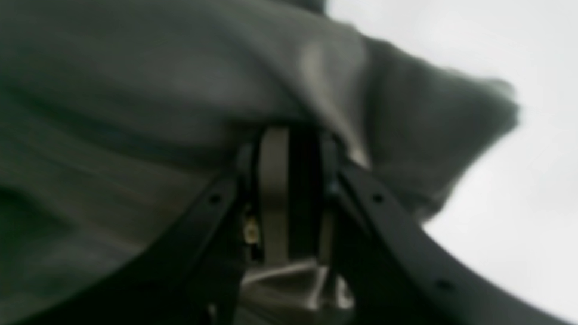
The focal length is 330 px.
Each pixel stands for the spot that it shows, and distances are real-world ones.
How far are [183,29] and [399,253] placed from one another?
103 mm

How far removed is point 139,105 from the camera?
119mm

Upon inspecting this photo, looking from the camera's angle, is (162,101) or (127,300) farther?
(162,101)

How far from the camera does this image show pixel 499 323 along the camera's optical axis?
0.156ft

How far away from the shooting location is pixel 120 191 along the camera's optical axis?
126 millimetres

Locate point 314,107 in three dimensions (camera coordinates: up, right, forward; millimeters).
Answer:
(19, 9, 116)

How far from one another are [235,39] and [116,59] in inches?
1.72

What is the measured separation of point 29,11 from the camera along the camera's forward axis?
0.386ft

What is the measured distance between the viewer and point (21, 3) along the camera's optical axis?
117 mm

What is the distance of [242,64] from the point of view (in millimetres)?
117

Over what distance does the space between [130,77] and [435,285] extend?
116 millimetres

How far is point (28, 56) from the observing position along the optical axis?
11.9cm

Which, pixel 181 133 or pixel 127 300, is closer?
pixel 127 300

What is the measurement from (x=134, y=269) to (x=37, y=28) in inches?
4.20

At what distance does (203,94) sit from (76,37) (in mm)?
50

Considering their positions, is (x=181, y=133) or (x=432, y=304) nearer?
(x=432, y=304)

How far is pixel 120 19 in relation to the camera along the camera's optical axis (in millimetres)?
118

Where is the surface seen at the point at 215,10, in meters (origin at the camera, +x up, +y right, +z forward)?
(0.053, -0.026, 0.116)

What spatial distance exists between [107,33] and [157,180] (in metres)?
0.06

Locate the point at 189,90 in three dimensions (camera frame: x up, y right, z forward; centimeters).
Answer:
(2.6, -3.5, 11.7)

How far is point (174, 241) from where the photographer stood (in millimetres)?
70
